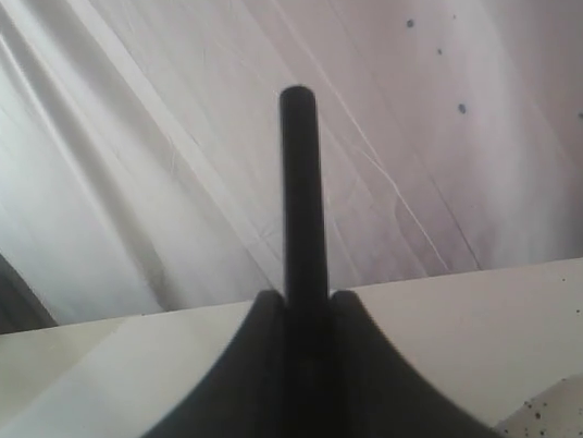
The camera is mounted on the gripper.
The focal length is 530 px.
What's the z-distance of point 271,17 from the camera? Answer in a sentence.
Point 271,17 is at a depth of 63.1 centimetres.
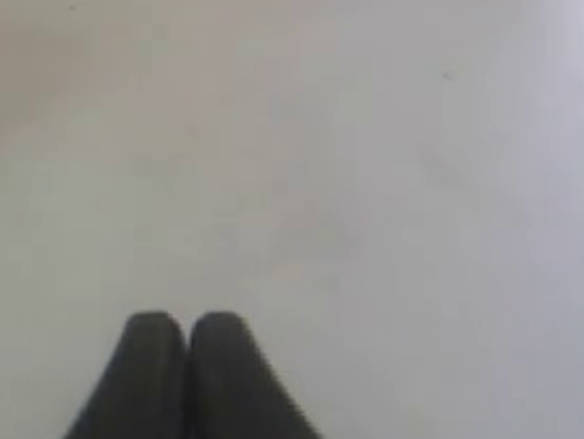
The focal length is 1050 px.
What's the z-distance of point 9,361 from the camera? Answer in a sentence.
Point 9,361 is at a depth of 32.6 centimetres.
